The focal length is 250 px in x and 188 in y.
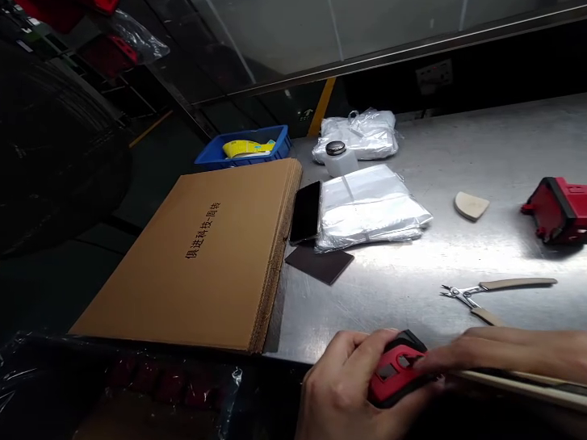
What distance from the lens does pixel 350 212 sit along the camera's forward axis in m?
0.451

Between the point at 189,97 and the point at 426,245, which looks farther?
the point at 189,97

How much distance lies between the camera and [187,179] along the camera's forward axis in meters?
0.663

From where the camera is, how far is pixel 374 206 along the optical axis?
0.444 metres

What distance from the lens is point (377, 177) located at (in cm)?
48.7

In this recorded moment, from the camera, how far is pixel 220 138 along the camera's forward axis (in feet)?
2.538

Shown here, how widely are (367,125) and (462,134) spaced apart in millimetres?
207

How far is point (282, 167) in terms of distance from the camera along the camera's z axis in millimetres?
571

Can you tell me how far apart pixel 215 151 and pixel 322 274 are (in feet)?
1.904

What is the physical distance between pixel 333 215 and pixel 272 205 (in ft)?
0.415

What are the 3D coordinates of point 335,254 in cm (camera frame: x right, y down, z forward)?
(7.2, 7.8, 43.6)

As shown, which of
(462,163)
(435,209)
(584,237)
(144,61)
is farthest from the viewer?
(144,61)

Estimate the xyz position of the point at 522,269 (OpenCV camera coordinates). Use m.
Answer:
(0.308, 0.087, 0.341)

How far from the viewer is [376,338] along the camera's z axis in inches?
8.77

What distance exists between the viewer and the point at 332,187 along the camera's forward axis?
1.661 feet

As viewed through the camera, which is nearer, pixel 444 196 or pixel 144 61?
pixel 444 196

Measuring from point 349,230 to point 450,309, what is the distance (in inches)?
7.71

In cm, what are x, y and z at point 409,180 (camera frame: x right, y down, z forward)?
(23.4, -10.6, 50.2)

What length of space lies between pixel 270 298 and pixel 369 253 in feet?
0.606

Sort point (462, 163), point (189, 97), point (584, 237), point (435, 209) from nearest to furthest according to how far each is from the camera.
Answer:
point (584, 237) → point (435, 209) → point (462, 163) → point (189, 97)

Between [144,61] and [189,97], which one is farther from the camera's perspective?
[189,97]

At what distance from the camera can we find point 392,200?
17.34 inches

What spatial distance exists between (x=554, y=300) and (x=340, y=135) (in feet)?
1.714
